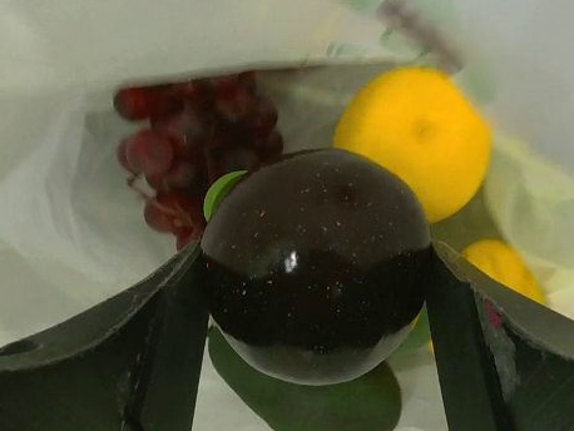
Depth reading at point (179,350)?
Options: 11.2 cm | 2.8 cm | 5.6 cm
11.2 cm
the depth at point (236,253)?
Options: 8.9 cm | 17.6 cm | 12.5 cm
12.5 cm
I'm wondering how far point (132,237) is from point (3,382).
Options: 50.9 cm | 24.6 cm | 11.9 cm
24.6 cm
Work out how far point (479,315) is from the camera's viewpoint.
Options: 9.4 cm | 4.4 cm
9.4 cm
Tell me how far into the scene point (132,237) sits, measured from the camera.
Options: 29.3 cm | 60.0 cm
29.3 cm
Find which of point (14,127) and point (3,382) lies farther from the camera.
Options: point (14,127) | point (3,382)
point (14,127)
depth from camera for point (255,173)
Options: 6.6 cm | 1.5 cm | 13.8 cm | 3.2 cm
13.8 cm
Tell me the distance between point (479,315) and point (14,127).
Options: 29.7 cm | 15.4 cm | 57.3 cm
29.7 cm
